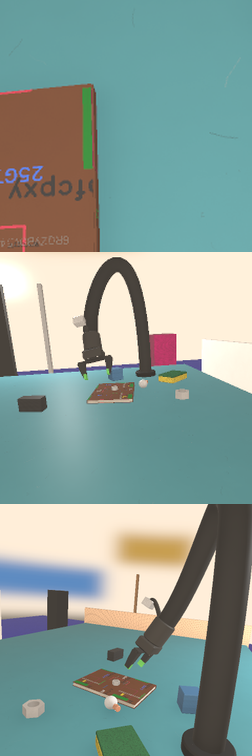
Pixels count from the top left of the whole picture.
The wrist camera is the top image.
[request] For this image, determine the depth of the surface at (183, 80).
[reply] about 10.3 inches
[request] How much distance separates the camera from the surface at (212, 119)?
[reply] about 9.9 inches
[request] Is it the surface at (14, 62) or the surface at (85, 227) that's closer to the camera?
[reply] the surface at (85, 227)
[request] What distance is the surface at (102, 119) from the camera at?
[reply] about 10.1 inches
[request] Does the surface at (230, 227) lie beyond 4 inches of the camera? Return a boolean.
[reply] true
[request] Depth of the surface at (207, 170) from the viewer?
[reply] about 9.5 inches
